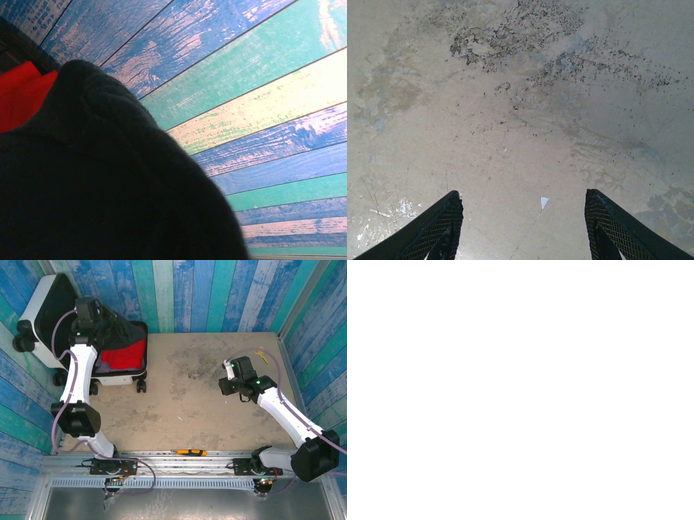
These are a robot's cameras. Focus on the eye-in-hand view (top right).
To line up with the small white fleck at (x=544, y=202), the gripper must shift right.
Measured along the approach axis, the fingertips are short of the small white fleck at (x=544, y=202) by 11 centimetres.
